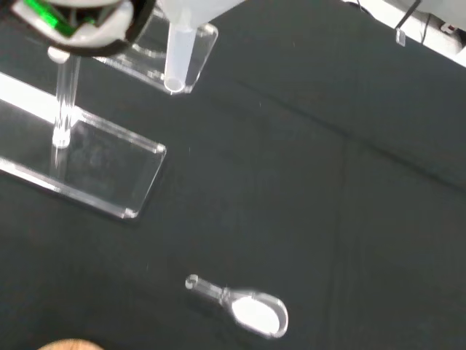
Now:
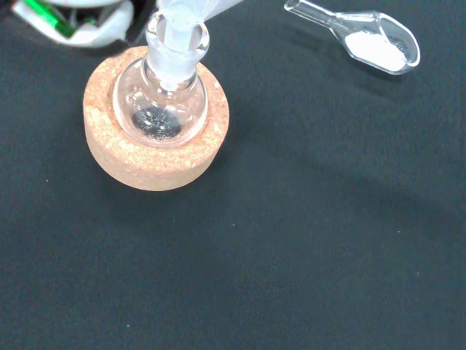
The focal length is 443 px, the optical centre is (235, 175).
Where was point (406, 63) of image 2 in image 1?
[279, 328]
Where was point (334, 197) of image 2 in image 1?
out of view
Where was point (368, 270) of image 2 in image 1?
out of view
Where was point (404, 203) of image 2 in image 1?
out of view
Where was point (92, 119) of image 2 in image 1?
out of view
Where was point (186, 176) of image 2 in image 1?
out of view
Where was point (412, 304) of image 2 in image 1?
out of view
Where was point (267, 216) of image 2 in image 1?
out of view
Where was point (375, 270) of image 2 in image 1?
out of view
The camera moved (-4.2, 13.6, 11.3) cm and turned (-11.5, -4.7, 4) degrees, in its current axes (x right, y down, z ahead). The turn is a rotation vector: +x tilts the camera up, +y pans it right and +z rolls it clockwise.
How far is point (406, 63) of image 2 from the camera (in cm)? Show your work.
In image 1: (279, 328)
Lens distortion: small
With the camera's turn undone = (279, 328) rotated by (11.5, 4.7, -4) degrees = (320, 230)
Parallax in y = 230 - 63 = 167 px
Pixels from centre = 230 - 175 = 55 px
Depth = (focal length * move down - pixels from centre * move ahead) / parallax = (443 * 13.6 - 55 * 11.3) / 167 = (6024.8 - 621.5) / 167 = 5403.3 / 167 = 32.4 cm
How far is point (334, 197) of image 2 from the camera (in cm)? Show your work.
In image 1: out of view, so can't triangulate
Depth: about 28.5 cm
